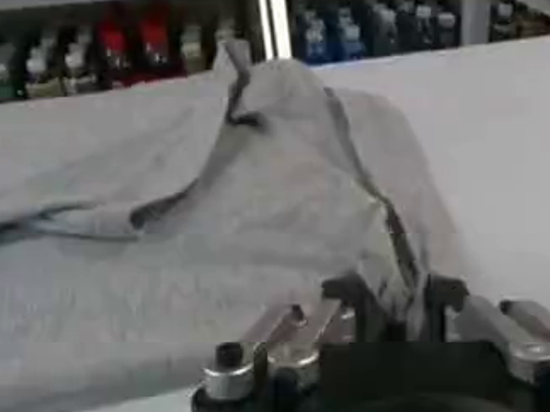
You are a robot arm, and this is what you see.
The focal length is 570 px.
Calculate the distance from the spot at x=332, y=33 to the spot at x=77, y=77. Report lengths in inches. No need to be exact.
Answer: 20 inches.
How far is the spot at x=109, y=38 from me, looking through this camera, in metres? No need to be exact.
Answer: 1.18 metres.
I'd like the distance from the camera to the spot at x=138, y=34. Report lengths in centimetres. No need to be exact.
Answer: 119 centimetres.
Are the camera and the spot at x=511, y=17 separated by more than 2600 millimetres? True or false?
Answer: False.
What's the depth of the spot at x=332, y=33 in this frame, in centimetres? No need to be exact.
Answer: 120 centimetres.
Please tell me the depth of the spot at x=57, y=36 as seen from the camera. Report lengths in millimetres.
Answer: 1178 millimetres.
